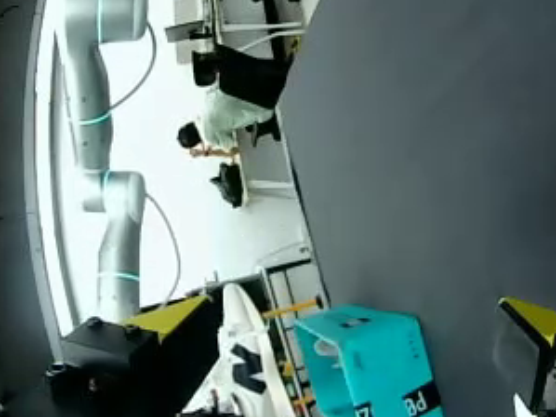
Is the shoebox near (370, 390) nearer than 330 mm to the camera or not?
no

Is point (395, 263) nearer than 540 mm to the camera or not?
no

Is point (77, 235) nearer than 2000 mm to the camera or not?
no

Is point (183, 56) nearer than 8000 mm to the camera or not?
yes

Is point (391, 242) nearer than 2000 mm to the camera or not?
yes

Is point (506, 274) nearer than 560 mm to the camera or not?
yes

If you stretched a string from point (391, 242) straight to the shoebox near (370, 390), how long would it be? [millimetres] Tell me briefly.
Around 272 mm.

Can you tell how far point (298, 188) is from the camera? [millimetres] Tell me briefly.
Close to 1288 mm.

